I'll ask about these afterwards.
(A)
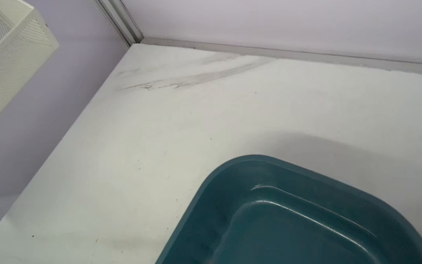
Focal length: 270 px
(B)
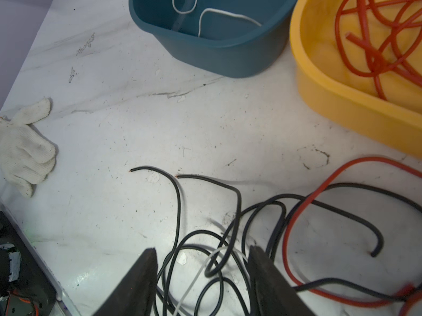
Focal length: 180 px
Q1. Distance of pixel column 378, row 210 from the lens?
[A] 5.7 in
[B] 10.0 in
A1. [A]

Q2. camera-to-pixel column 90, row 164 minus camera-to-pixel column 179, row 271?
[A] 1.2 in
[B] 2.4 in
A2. [B]

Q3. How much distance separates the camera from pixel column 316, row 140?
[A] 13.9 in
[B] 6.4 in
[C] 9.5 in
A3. [B]

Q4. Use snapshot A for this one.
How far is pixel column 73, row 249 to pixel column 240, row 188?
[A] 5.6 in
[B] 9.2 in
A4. [B]

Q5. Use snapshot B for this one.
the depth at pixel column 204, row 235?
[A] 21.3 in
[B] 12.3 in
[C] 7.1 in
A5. [C]

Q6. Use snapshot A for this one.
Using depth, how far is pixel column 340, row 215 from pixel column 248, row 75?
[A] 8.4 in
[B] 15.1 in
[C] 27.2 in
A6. [A]

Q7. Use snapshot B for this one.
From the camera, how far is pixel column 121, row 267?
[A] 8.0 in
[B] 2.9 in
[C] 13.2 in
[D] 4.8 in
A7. [A]

